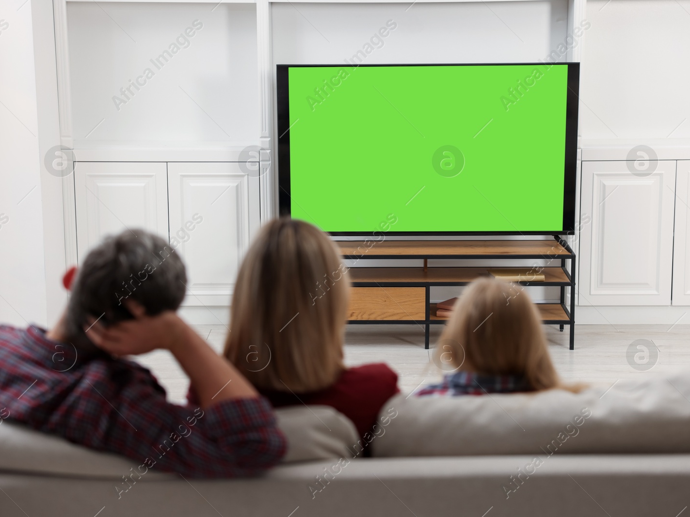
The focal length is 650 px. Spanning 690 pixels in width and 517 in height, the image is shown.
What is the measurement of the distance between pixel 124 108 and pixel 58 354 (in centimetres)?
318

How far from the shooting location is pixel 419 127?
348 centimetres

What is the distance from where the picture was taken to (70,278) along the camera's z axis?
867 millimetres

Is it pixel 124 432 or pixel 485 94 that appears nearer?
pixel 124 432

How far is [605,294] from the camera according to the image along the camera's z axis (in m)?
3.72

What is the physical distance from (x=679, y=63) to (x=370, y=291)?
2205mm

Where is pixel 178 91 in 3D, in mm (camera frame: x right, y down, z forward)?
(-961, -967, 3742)

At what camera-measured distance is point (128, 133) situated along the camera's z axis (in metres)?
3.78

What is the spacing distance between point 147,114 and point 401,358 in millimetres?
2029

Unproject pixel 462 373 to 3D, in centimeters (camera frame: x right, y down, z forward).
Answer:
(20, 19, 108)

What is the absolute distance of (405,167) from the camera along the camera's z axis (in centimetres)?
351

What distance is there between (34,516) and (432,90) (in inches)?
119

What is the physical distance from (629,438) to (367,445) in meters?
0.37

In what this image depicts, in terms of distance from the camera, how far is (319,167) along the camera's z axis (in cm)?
352

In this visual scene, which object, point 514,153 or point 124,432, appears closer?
point 124,432

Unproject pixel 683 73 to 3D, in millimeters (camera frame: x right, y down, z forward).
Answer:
(1930, -1055, 3658)

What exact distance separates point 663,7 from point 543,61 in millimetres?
722

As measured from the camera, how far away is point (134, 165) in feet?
12.0

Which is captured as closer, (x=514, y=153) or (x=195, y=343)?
(x=195, y=343)

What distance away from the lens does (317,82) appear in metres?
3.46

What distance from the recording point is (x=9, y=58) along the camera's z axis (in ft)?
10.4
